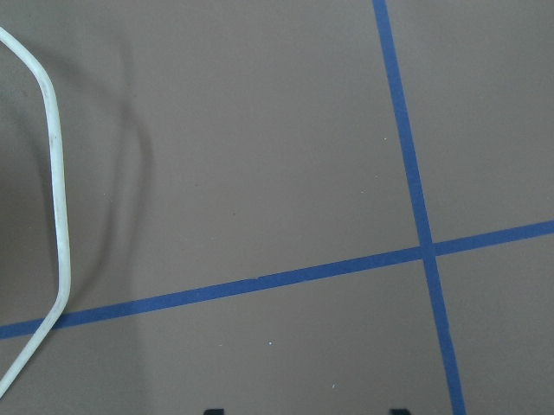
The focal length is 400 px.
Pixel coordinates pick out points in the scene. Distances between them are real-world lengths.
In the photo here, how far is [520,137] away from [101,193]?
0.33 metres

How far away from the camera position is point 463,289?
0.31 metres

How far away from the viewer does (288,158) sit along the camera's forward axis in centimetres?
31.0

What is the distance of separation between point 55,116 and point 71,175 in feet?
0.15

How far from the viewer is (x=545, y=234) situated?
1.030ft

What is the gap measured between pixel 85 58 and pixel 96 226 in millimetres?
130

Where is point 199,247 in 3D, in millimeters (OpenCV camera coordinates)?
(-59, 29, 305)

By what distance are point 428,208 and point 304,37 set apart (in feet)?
0.54

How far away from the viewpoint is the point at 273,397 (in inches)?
11.95

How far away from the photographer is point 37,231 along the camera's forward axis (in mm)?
302

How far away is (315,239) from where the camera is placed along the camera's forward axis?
0.31 meters

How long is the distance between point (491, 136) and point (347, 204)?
0.413 feet

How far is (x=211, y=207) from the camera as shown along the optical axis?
0.31 m

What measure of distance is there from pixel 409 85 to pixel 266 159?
0.13 m

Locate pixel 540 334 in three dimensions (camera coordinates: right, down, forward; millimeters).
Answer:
(205, 97, 311)

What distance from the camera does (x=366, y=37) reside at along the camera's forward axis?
31.5 cm

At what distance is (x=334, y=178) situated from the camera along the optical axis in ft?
1.02

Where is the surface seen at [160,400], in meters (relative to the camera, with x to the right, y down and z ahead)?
(-0.087, 0.144, 0.301)
